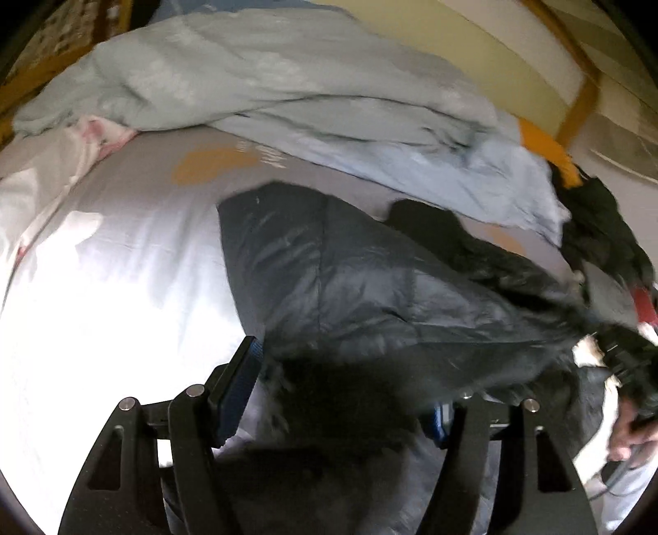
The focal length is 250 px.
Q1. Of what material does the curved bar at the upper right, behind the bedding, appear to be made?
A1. Wood

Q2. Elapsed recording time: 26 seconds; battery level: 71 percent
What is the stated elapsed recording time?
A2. 26 seconds

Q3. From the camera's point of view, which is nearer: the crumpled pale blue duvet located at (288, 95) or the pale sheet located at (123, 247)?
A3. the pale sheet

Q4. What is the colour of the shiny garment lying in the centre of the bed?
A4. The shiny garment is black.

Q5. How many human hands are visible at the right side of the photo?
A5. One hand

